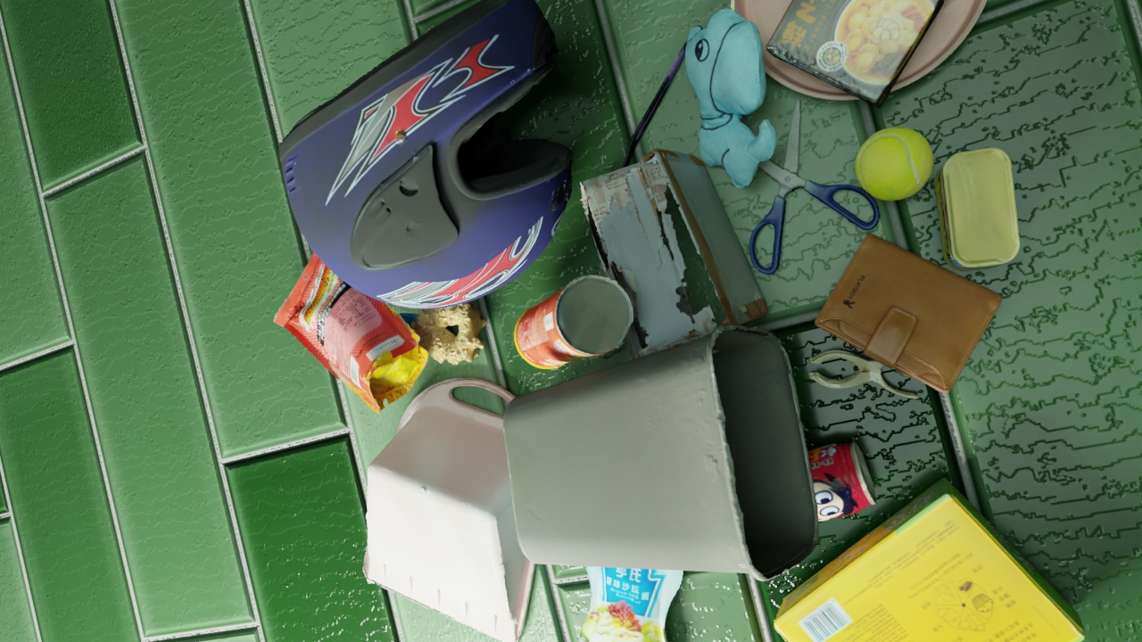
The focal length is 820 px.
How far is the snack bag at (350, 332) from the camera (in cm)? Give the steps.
Opposite edges: (296, 282), (413, 384)
Real size across the view ≈ 17.9 cm
Apparent size = √((413 − 296)² + (384 − 282)²) = 155 px
Depth = focal length × real size ÷ apparent size = 820 × 17.9 ÷ 155 = 94.7 cm
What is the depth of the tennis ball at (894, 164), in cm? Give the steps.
Opposite edges: (854, 164), (934, 164)
Real size across the view ≈ 7.2 cm
Apparent size = 934 − 854 = 80 px
Depth = focal length × real size ÷ apparent size = 820 × 7.2 ÷ 80 = 73.8 cm
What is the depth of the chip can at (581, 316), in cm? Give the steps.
Opposite edges: (518, 353), (630, 297)
Real size across the view ≈ 11.9 cm
Apparent size = √((630 − 518)² + (353 − 297)²) = 125 px
Depth = focal length × real size ÷ apparent size = 820 × 11.9 ÷ 125 = 78.1 cm
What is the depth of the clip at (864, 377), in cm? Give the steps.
Opposite edges: (810, 379), (917, 393)
Real size across the view ≈ 10.2 cm
Apparent size = √((917 − 810)² + (393 − 379)²) = 108 px
Depth = focal length × real size ÷ apparent size = 820 × 10.2 ÷ 108 = 77.4 cm
